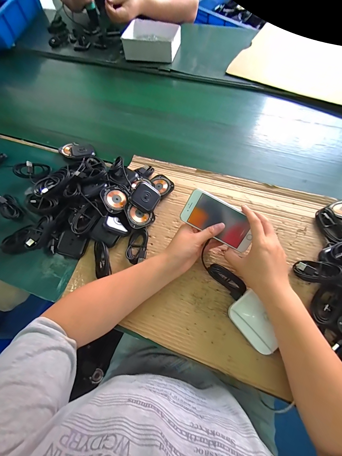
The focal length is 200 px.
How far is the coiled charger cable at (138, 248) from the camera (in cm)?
42.0
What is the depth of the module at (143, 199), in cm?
43.8
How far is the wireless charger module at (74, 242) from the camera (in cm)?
42.6
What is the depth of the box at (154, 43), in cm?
70.5
